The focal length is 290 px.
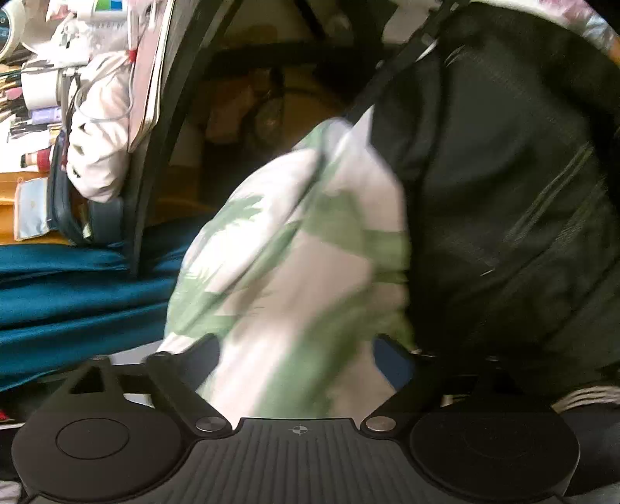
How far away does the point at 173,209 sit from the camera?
2.354 ft

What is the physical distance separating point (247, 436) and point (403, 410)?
0.04 metres

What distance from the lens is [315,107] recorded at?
57.9 cm

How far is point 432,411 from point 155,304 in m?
0.70

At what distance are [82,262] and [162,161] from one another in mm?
429

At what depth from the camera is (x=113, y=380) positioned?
6.9 cm

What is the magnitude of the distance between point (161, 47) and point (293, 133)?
459mm

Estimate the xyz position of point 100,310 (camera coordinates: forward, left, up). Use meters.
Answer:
(0.537, 0.433, -0.088)

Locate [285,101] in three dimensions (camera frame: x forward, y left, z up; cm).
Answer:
(60.5, 2.4, 40.1)

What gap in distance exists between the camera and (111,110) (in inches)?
11.25

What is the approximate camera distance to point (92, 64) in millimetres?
280

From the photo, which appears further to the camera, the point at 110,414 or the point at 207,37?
the point at 207,37

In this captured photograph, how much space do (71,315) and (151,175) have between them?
0.45 metres

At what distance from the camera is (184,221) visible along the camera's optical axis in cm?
69.5

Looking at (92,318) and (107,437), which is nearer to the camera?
(107,437)

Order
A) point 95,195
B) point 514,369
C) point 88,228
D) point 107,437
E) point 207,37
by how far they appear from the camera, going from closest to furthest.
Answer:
point 107,437, point 514,369, point 207,37, point 95,195, point 88,228

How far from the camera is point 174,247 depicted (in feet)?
2.17

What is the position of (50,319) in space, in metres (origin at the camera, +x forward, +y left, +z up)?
(0.446, 0.519, -0.104)

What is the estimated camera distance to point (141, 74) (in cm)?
22.9

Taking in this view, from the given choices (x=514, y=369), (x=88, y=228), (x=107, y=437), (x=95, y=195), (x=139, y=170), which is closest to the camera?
(x=107, y=437)

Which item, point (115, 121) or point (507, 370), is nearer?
point (507, 370)

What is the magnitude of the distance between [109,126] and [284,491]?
1.356 ft

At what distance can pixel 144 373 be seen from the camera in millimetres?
77
